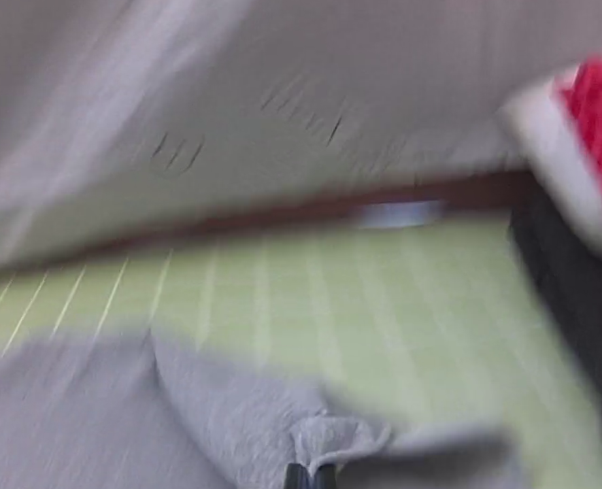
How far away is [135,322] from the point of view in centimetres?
33.8

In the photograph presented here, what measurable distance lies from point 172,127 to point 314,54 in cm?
11.0

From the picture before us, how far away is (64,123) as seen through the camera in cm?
35.2

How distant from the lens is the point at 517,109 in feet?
1.214

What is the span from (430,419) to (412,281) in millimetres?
129

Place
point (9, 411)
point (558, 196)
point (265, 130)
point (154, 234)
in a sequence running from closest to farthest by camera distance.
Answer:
point (9, 411)
point (558, 196)
point (265, 130)
point (154, 234)

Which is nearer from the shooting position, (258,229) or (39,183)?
(39,183)

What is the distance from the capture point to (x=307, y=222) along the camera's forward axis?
42.8 cm

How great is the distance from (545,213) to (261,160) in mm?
211

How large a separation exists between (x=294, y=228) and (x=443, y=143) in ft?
0.468

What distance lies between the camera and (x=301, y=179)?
392 millimetres

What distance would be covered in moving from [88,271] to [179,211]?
3.98 inches

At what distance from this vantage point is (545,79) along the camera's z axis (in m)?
0.369

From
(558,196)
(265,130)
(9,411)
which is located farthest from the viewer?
(265,130)

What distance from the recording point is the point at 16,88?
0.341 metres

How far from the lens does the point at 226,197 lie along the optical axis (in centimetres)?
39.0

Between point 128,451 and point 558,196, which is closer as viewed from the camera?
point 128,451

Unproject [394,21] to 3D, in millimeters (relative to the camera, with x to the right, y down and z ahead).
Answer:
(63, -161, 332)

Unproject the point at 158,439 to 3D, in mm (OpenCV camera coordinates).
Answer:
(-76, 99, 244)

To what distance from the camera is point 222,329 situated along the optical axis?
1.061ft

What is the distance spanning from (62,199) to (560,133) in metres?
0.365

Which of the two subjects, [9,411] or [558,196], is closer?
[9,411]

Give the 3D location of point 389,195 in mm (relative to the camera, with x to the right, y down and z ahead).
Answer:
(73, -42, 418)
